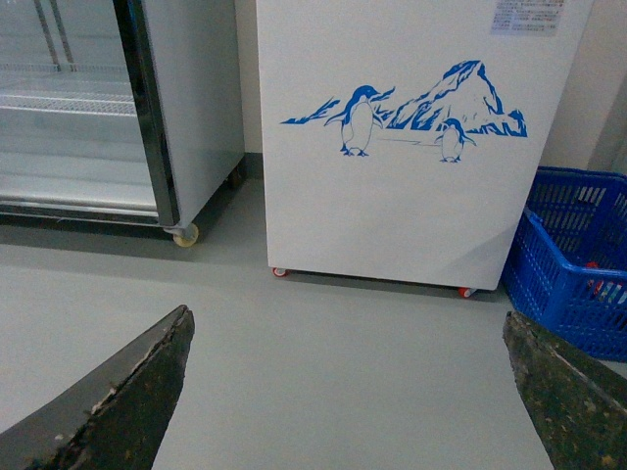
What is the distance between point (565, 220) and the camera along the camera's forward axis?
3.125 feet

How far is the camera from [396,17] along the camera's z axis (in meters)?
0.589

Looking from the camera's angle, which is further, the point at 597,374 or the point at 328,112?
the point at 328,112

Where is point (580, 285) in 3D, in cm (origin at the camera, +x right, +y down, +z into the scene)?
(45.1, 7.6, 65.4)

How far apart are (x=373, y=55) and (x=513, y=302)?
22.61 inches

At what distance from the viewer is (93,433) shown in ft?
0.203

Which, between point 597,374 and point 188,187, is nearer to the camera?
point 597,374

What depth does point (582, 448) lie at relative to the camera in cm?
7.4

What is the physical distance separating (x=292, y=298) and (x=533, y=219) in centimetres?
50.9

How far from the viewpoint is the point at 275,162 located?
736 mm

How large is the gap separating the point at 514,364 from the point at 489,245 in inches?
28.93

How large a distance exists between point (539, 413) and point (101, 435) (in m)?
0.088

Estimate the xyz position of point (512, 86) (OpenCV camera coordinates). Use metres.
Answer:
(0.315, -0.243, 0.611)

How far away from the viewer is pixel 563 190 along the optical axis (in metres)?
0.923

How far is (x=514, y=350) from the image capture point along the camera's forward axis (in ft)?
0.311

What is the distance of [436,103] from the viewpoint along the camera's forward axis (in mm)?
639

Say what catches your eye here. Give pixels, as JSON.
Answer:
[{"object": "floor", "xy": [343, 393]}]

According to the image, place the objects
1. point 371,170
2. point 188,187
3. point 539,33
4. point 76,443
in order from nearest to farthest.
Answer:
1. point 76,443
2. point 539,33
3. point 371,170
4. point 188,187
